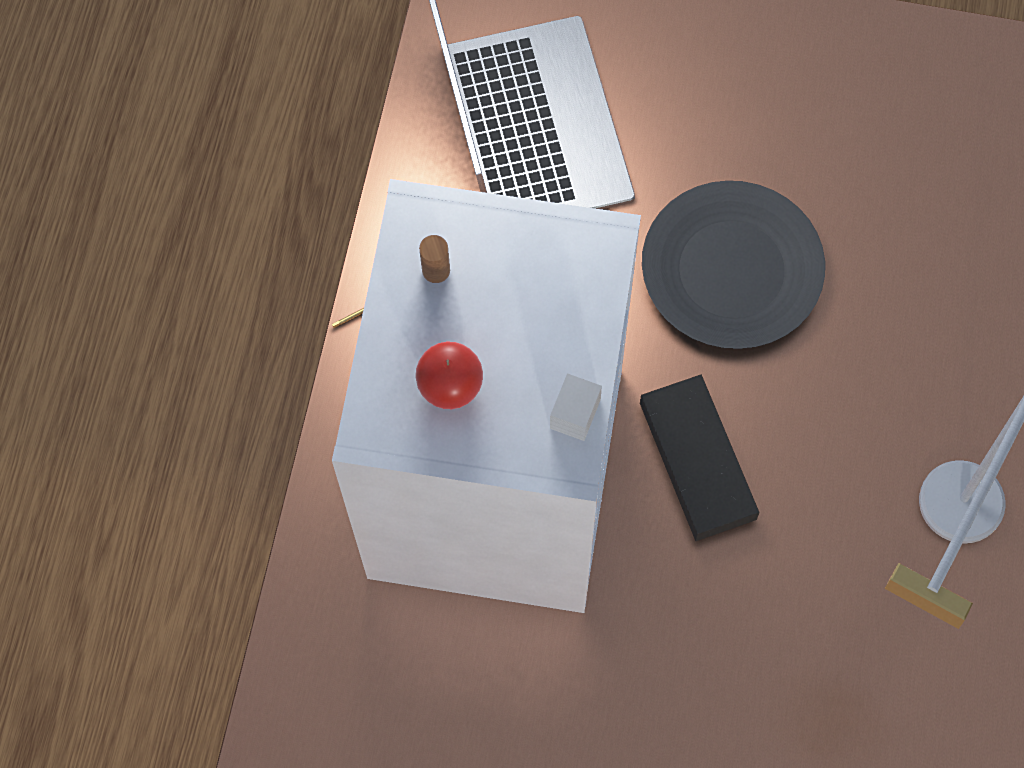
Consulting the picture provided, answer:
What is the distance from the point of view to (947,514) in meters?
2.541

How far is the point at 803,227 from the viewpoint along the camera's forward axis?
8.807 feet

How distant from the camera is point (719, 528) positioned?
253.0 centimetres

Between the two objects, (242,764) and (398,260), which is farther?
(242,764)

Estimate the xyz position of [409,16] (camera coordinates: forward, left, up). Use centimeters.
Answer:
(282.8, 14.8, 52.9)

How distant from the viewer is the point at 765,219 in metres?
2.701

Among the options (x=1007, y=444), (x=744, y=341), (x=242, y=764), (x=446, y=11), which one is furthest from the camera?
(x=446, y=11)

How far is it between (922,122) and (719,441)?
0.575 meters

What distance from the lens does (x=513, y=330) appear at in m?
2.132

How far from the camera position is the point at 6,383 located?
11.358ft

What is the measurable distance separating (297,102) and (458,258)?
1.576m

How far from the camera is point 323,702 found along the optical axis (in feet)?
8.138

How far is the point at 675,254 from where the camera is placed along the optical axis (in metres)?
2.686

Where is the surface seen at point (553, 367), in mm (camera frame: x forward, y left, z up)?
(2117, -45, 18)

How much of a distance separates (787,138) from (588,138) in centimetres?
28.0

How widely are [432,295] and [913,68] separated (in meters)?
0.985

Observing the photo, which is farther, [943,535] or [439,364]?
[943,535]

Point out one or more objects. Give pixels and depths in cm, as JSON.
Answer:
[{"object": "box", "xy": [699, 457], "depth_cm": 255.3}, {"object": "plate", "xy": [733, 264], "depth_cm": 268.3}]
